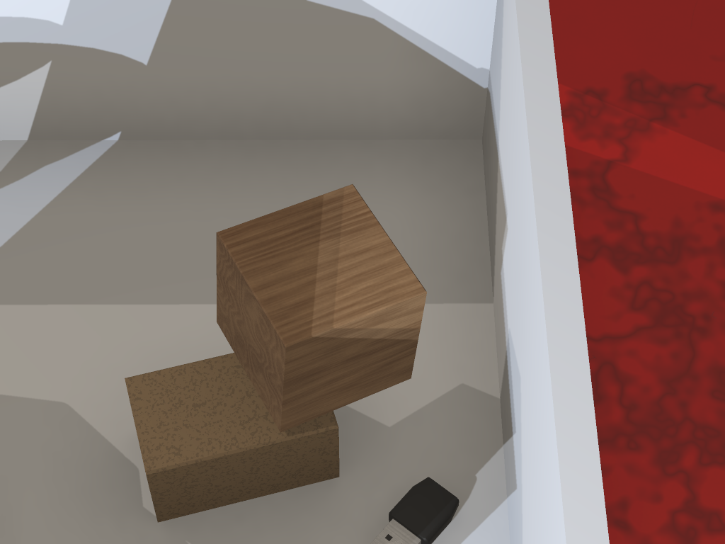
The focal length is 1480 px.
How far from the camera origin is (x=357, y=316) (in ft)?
1.44

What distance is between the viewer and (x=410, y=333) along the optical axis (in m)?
0.46

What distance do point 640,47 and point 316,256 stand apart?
0.761 feet

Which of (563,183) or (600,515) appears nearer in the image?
(600,515)

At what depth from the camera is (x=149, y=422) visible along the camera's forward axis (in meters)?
0.47

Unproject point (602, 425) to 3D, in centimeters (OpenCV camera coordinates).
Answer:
(8.3, 5.3, 51.5)

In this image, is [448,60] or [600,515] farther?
[448,60]

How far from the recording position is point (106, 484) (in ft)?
1.63

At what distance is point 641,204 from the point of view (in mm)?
571

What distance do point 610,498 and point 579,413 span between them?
12.9 centimetres

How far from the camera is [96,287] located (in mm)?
544

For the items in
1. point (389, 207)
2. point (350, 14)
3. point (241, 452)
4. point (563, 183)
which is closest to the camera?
point (563, 183)

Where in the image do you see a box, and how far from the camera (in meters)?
(221,439), 0.467 meters

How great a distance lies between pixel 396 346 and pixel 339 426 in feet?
0.20

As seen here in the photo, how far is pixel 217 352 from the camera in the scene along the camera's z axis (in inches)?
20.78

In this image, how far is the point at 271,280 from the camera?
44.3 centimetres

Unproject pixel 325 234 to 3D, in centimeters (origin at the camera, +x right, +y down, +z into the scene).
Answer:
(-1.1, -1.1, 45.6)

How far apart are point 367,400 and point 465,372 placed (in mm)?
37
